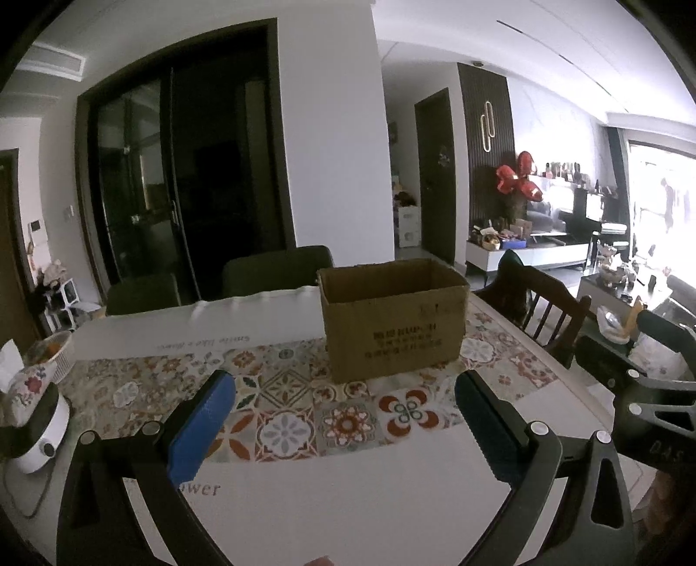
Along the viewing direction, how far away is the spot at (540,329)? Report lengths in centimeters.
60.2 cm
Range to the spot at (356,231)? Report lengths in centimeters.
155.9 cm
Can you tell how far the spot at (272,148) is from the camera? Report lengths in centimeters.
131.2 cm
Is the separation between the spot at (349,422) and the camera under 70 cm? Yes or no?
yes
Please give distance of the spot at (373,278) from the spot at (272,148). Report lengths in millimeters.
1225 mm
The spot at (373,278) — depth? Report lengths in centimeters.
50.9 cm
